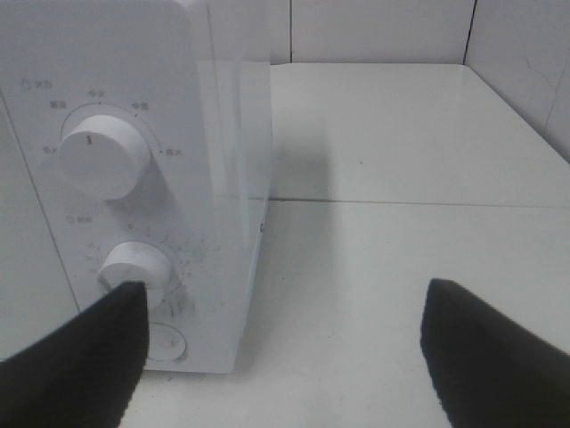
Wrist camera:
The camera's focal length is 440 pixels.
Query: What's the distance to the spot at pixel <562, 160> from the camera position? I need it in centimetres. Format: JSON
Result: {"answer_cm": 60.4}
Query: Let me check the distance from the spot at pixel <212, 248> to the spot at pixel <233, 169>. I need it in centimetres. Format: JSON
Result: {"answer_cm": 5.5}
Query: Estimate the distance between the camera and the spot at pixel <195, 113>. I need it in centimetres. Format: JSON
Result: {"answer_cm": 20.3}
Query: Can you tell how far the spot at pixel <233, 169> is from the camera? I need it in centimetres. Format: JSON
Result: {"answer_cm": 27.3}
